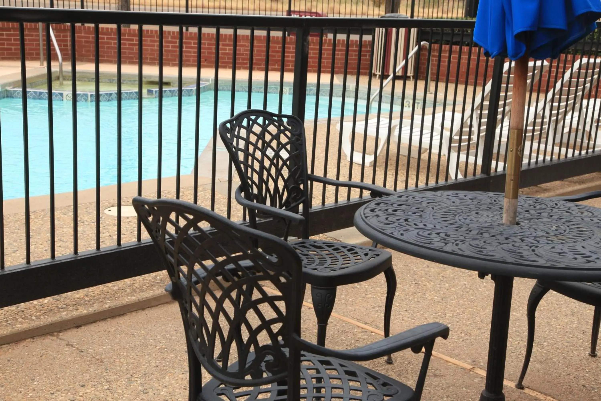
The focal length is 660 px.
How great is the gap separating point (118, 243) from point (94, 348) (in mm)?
628

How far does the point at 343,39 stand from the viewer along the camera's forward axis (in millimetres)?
17438

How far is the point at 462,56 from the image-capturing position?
1507 centimetres

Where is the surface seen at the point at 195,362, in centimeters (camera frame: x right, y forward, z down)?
(-26, 167, 41)

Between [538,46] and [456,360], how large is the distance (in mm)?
1405

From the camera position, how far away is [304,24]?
3615mm

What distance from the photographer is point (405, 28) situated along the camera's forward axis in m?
4.28

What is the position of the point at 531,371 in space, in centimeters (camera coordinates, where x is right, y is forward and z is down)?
(97, 278, 72)

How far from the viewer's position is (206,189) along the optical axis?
5.29 metres

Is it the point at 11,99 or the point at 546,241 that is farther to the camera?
the point at 11,99

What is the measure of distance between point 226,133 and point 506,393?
1530mm

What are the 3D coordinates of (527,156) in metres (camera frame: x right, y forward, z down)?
(2.30, 6.68, -0.44)

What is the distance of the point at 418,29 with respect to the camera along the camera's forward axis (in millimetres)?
4285

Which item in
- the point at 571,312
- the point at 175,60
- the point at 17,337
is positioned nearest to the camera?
the point at 17,337

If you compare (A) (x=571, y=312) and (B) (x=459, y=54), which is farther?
(B) (x=459, y=54)

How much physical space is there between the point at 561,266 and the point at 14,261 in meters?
2.91

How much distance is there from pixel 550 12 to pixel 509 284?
892 millimetres

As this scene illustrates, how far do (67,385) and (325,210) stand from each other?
1.97m

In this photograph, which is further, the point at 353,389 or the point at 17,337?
the point at 17,337

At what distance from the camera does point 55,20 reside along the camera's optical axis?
2.76 meters

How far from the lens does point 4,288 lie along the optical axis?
283 cm

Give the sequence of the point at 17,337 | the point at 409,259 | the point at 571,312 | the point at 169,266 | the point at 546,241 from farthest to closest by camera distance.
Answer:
the point at 409,259, the point at 571,312, the point at 17,337, the point at 546,241, the point at 169,266

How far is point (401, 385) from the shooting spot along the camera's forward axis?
1.68 meters
